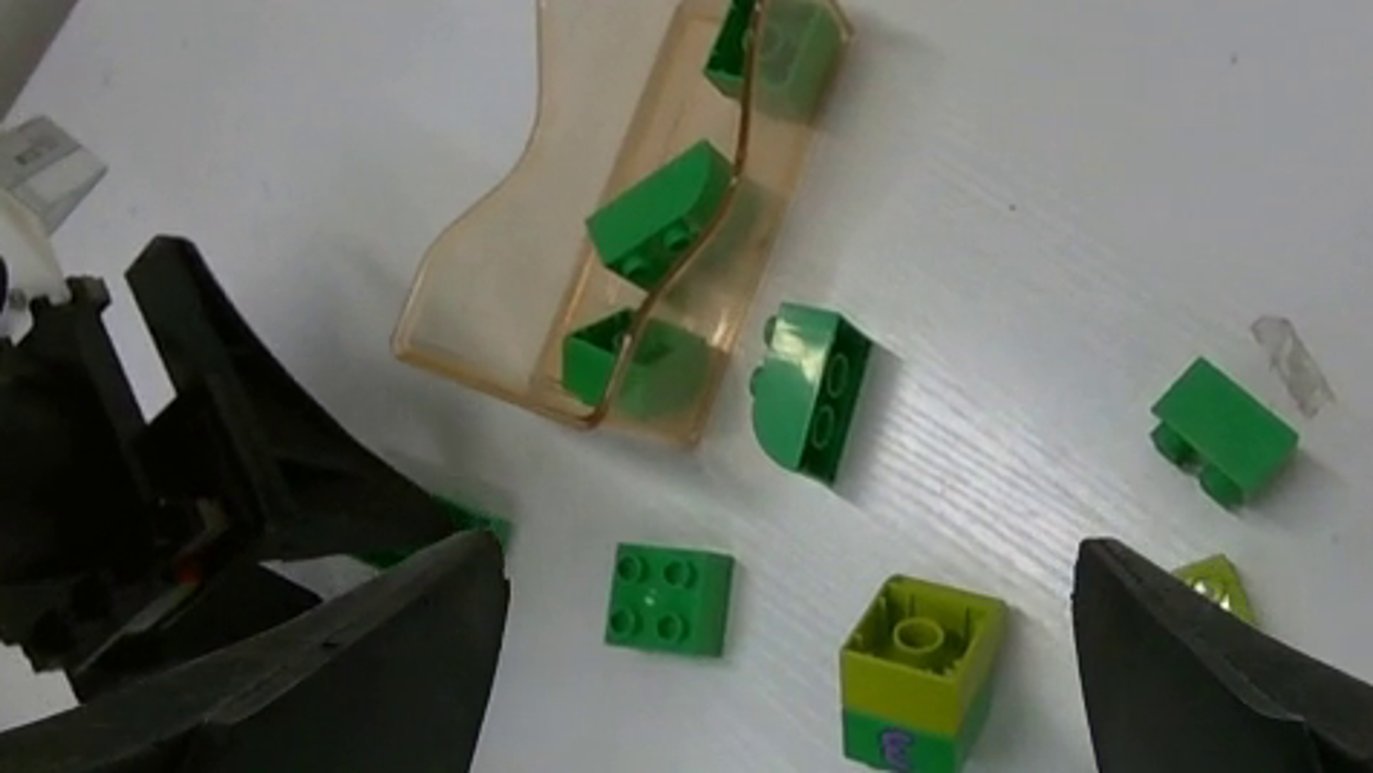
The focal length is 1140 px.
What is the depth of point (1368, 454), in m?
0.298
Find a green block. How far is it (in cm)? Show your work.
Position in the image: (1221, 434)
Opposite edges: (1168, 389), (1270, 479)
Size in pixels = sqrt((1270 - 1168)^2 + (479 - 389)^2) = 136 px
True size ≈ 3.3 cm
Distance from the camera = focal length * true size / size in pixels = 1140 * 3.3 / 136 = 27.7 cm
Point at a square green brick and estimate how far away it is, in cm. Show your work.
Position in the image: (670, 592)
Opposite edges: (613, 593), (727, 607)
Size in pixels = sqrt((727 - 613)^2 + (607 - 593)^2) = 115 px
True size ≈ 3.5 cm
Distance from the camera = focal length * true size / size in pixels = 1140 * 3.5 / 115 = 34.7 cm
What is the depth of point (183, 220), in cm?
47.3
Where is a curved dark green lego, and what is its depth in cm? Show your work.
Position in the image: (806, 385)
Opposite edges: (783, 465), (826, 312)
Size in pixels = sqrt((826 - 783)^2 + (465 - 312)^2) = 159 px
True size ≈ 4.5 cm
Distance from the camera = focal length * true size / size in pixels = 1140 * 4.5 / 159 = 32.3 cm
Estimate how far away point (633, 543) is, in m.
0.347
